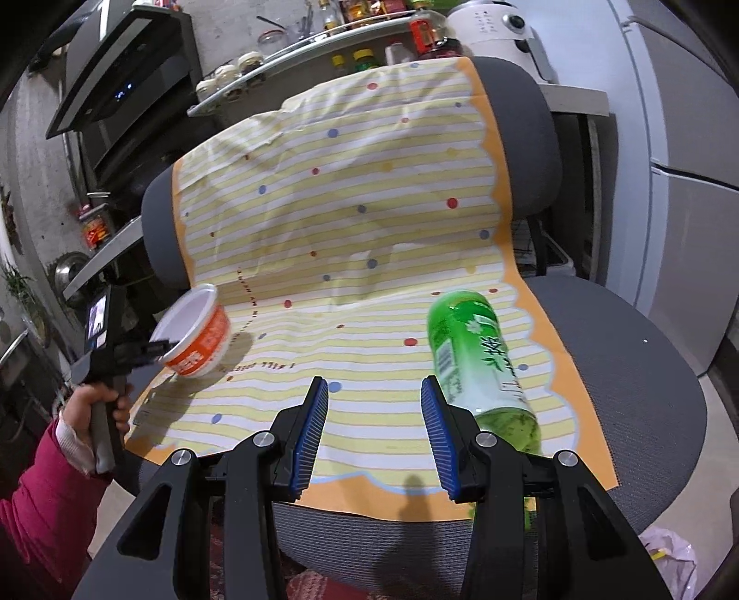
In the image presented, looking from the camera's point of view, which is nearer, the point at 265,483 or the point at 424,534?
the point at 265,483

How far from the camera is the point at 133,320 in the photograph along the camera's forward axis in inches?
42.60

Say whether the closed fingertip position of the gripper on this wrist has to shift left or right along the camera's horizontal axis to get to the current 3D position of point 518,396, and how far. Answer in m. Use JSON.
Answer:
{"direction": "right", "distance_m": 0.084}

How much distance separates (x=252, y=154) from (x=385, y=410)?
16.42 inches

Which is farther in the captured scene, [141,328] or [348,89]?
[141,328]

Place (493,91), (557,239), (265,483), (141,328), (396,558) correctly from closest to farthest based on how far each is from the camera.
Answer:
(265,483) → (396,558) → (493,91) → (557,239) → (141,328)

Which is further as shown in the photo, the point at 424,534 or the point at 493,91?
the point at 493,91

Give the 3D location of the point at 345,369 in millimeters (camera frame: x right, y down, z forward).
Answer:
(-28, 56, 290)

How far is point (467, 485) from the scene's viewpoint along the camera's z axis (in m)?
0.061

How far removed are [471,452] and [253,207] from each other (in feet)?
1.457

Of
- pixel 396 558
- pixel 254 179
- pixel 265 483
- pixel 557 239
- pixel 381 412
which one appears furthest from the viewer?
pixel 557 239

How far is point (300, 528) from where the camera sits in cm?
15.3

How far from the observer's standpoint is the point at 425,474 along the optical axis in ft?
0.573

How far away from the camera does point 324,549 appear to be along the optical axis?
13.9 cm

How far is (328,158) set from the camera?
0.346 m

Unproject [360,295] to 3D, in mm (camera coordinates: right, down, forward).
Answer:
(-18, -30, 439)

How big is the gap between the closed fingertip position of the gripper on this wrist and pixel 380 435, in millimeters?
102

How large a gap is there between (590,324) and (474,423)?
0.823 ft

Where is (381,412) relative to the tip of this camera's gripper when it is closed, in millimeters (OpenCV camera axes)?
(7, 46, 104)

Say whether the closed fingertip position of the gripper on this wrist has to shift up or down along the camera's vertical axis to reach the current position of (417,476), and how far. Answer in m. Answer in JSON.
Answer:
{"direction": "down", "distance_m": 0.076}

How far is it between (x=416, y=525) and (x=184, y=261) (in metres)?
0.583

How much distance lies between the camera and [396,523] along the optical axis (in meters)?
0.147

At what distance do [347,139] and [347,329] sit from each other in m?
0.259

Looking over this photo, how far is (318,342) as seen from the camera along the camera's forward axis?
1.147 ft

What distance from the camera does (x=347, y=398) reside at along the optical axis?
25.3 centimetres

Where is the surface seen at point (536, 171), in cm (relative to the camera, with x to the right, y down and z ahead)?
(22.9, -20.1, 31.2)

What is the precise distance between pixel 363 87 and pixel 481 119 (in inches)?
6.87
